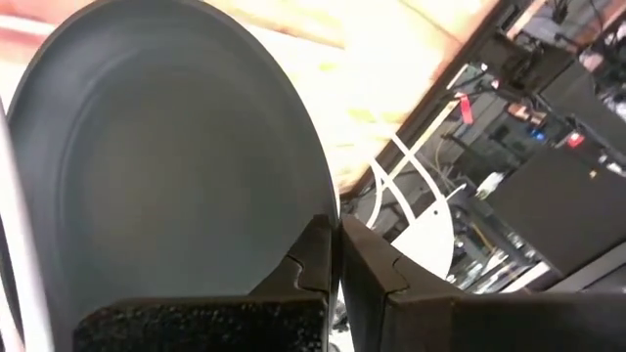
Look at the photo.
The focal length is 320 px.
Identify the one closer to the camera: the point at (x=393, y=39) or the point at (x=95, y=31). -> the point at (x=95, y=31)
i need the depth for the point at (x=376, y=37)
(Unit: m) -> ~0.366 meters
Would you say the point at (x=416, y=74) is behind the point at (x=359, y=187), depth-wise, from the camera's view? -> no
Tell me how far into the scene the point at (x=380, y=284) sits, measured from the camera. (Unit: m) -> ~0.062 meters
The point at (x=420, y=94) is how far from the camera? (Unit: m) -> ~0.561 meters
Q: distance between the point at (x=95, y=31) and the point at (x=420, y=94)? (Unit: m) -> ~0.513 meters
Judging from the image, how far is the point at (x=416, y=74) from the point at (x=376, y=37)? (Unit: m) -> ~0.154 meters
